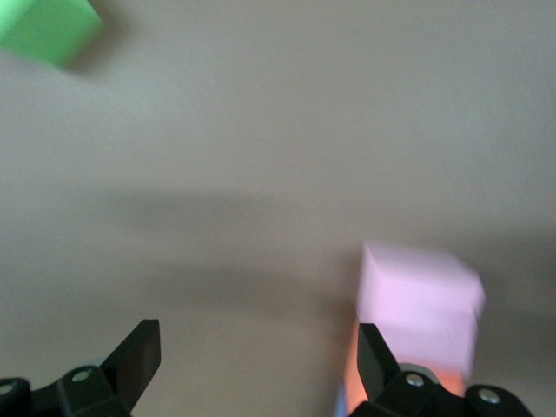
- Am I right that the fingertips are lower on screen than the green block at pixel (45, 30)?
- Yes.
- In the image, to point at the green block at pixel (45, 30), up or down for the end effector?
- To be aimed dead at the green block at pixel (45, 30), I should move in my camera view up.
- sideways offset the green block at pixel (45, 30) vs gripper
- Laterally, the green block at pixel (45, 30) lies away from the gripper tips by 16.3 cm left.
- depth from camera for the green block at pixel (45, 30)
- From the look of it, the green block at pixel (45, 30) is 24.6 cm from the camera.
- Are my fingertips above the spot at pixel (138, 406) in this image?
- Yes.
